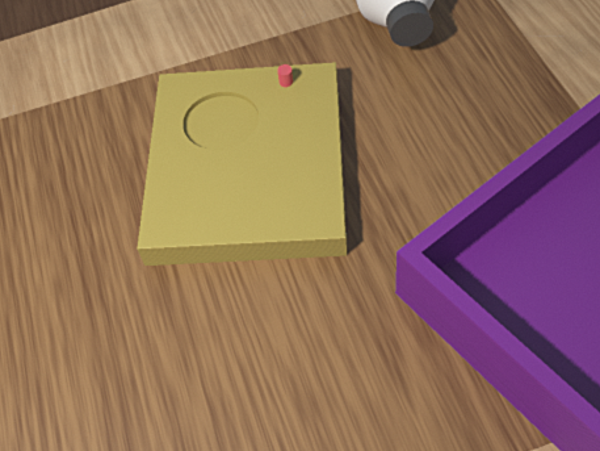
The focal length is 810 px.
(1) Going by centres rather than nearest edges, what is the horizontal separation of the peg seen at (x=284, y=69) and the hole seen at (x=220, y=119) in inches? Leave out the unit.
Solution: 2
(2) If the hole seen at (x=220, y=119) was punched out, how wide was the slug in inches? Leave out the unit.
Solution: 2
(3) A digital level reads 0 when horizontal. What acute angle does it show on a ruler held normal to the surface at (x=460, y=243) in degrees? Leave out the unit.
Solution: 1
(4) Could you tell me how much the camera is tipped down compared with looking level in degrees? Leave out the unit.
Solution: 56
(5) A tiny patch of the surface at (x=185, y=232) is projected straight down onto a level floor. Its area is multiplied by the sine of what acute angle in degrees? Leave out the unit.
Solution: 90
